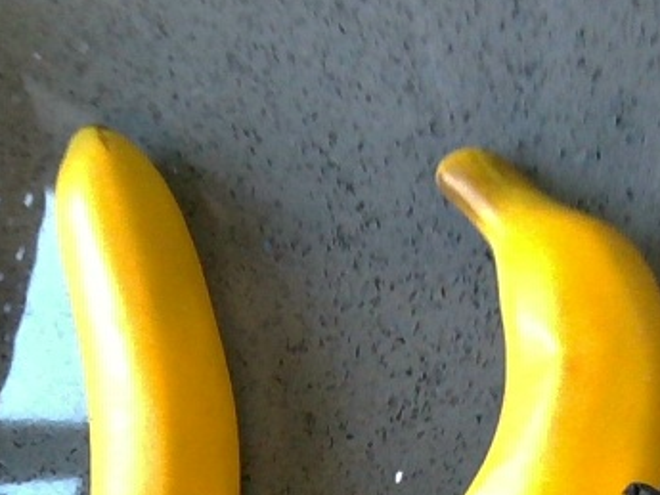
1. Need to know how much deeper the spot at (2, 253) is than the spot at (555, 369).
8.9cm
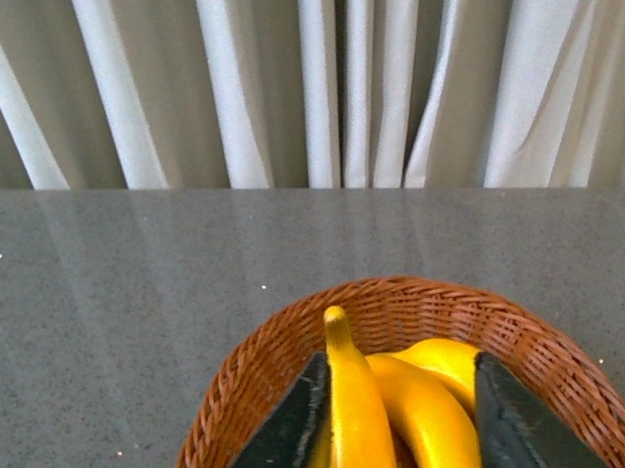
2. Need to know how much deeper the spot at (103, 221) is than the spot at (321, 11).
8.9cm
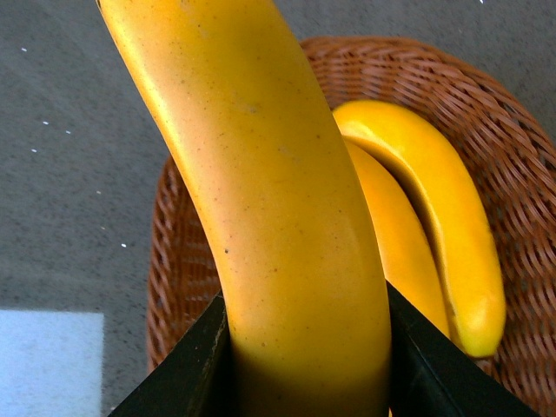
3. Need to know how much deeper the spot at (186, 241) is than the spot at (265, 240).
15.8cm
